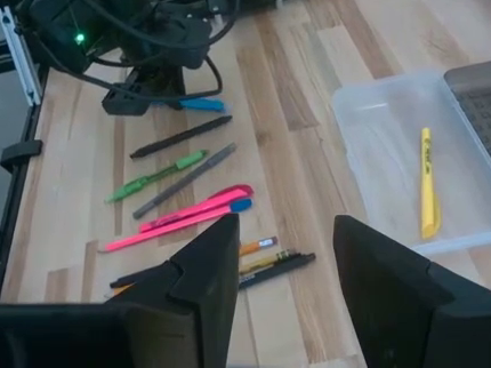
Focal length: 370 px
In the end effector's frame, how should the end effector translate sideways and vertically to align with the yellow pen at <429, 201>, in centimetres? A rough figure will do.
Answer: right by 17, then down by 11
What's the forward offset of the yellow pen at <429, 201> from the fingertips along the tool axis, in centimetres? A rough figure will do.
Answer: 25
